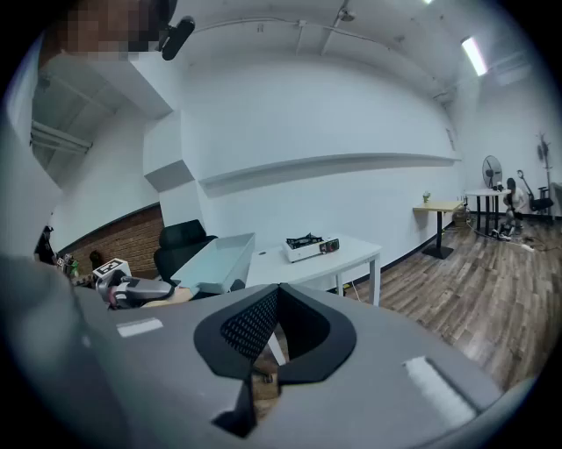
What's the distance from my viewpoint to the stove seen at x=309, y=246?
A) 78.0 cm B) 36.3 cm C) 53.3 cm D) 24.8 cm
A) 78.0 cm
Tell me how far into the scene the pan seen at x=219, y=260 sits, measured from the camera.
A) 114.7 cm B) 33.8 cm C) 18.3 cm D) 62.2 cm
B) 33.8 cm
What's the as-the-crow-flies distance from the stove seen at x=309, y=246 to the pan seen at x=219, y=260?
A) 55.9 cm B) 32.9 cm
A) 55.9 cm
For the point at x=207, y=162 and the point at x=295, y=293, whose distance to the camera is larger?
A) the point at x=295, y=293 B) the point at x=207, y=162
B) the point at x=207, y=162
Could you estimate how far the point at x=342, y=170 is from the camera?
A) 133.5 cm B) 31.9 cm C) 65.2 cm
A) 133.5 cm
How far back from the lens is the point at x=330, y=264?
A) 65.8 cm B) 35.8 cm
A) 65.8 cm
What's the camera's distance to the point at x=375, y=191?
A) 674.2 cm B) 139.9 cm C) 1480.1 cm D) 307.1 cm
B) 139.9 cm
From where this photo was taken, how far away is the point at x=342, y=174?
A) 133.8 cm B) 12.8 cm C) 27.9 cm D) 61.1 cm
A) 133.8 cm
